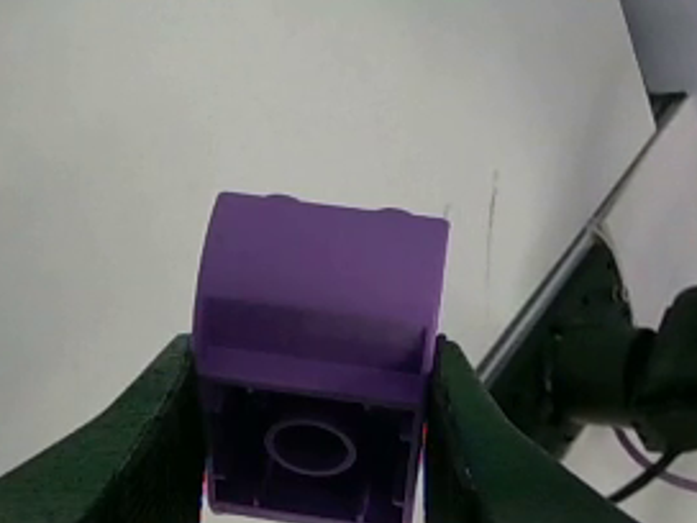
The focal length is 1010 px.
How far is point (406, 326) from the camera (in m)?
0.13
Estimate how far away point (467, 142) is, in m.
0.58
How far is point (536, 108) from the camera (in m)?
0.65
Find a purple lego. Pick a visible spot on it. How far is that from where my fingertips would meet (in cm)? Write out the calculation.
Where the fingertips would meet: pixel (317, 354), depth ~ 14.9 cm
Purple lego: pixel (319, 298), depth ~ 12.8 cm
Forward = object depth - fingertip depth = 12.8 - 14.9 = -2.1 cm
Right of the fingertips ~ 0.1 cm
Down from the fingertips ~ -1.0 cm
Straight-line distance = sqrt(forward**2 + right**2 + down**2) = sqrt((-2.1)**2 + 0.1**2 + (-1.0)**2) = 2.3 cm
